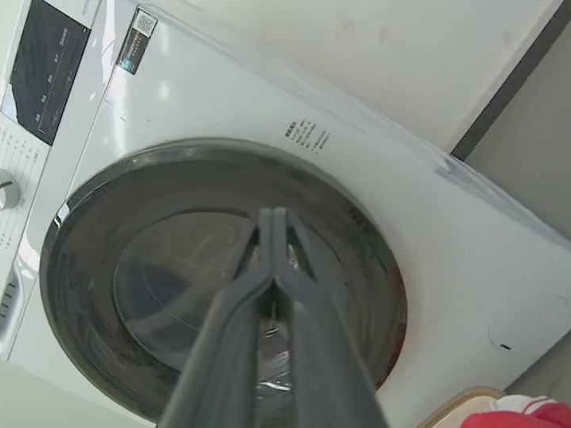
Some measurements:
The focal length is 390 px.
Please report the distance between the lens and point (534, 230). Report lengths in centimeters. Tell me briefly.
Answer:
It's about 51.0cm away.
Tell me if point (81, 298) is nearer to the camera than 29cm. (Y/N)
Answer:
N
How much distance separates the camera from point (128, 57) in centimeters? Tell me briefly.
Answer:
41.8cm or so.
